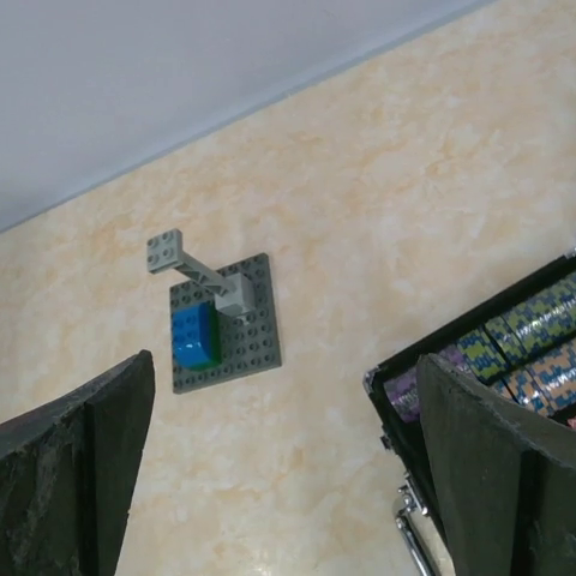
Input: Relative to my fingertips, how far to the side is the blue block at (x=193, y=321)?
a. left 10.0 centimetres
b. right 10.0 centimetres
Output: a
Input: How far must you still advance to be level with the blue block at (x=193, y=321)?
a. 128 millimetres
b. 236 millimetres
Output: b
